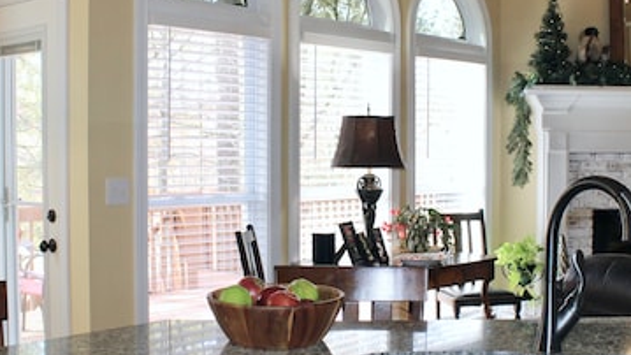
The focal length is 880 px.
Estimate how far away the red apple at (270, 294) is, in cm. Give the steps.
Endpoints: (254, 295), (290, 296)
Real size ≈ 8.0 cm
Size in pixels = sqrt((290 - 254)^2 + (296 - 295)^2) = 36 px
Distance = focal length * real size / size in pixels = 880 * 8.0 / 36 = 195.6 cm
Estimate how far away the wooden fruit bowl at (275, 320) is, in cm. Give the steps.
Endpoints: (208, 307), (343, 300)
Real size ≈ 29.0 cm
Size in pixels = sqrt((343 - 208)^2 + (307 - 300)^2) = 135 px
Distance = focal length * real size / size in pixels = 880 * 29.0 / 135 = 189.0 cm
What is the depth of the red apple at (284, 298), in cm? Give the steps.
Endpoints: (264, 300), (300, 301)
Real size ≈ 7.8 cm
Size in pixels = sqrt((300 - 264)^2 + (301 - 300)^2) = 36 px
Distance = focal length * real size / size in pixels = 880 * 7.8 / 36 = 190.7 cm
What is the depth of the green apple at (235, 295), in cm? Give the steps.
Endpoints: (217, 291), (254, 301)
Real size ≈ 8.3 cm
Size in pixels = sqrt((254 - 217)^2 + (301 - 291)^2) = 38 px
Distance = focal length * real size / size in pixels = 880 * 8.3 / 38 = 192.2 cm
